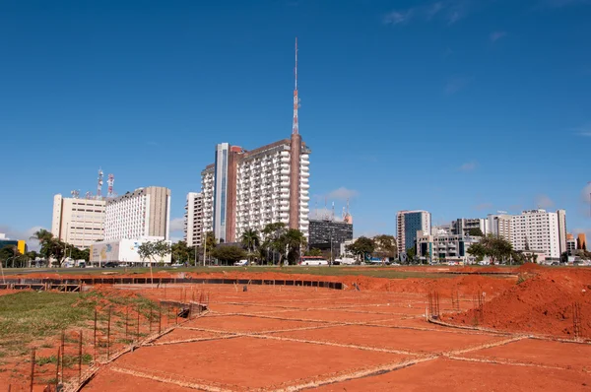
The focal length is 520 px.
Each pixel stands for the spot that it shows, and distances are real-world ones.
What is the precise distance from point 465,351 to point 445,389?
5.14 meters

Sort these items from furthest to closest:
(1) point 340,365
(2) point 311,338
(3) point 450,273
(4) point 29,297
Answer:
1. (3) point 450,273
2. (4) point 29,297
3. (2) point 311,338
4. (1) point 340,365

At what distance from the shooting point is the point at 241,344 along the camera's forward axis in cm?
1792

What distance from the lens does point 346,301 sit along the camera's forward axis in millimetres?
36125

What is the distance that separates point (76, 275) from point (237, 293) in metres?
38.5

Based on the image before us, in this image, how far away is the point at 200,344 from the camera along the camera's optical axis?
17.8 m

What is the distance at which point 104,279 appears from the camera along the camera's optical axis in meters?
56.4

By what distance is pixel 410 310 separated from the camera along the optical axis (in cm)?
2998

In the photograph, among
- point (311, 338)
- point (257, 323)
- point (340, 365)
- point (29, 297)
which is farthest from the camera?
point (29, 297)

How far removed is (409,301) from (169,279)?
29.5 metres

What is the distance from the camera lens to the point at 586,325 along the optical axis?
1969 cm

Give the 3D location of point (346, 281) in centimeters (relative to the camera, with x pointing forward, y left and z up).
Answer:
(5344, -524, -881)

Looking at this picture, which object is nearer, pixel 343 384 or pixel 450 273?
pixel 343 384

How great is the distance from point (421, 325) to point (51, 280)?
40.9m

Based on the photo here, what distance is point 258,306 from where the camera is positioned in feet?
105

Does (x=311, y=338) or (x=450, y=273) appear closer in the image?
(x=311, y=338)

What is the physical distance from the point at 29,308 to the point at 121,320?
5.03m

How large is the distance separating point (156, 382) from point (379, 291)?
38.1 meters

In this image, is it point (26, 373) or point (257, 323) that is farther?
point (257, 323)

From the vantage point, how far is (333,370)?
44.7ft

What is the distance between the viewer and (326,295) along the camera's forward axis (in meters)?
41.1

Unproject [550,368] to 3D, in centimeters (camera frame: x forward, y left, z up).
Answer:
(1378, -679, -461)

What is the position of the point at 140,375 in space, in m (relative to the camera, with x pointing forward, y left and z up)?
(12.77, 3.83, -4.44)
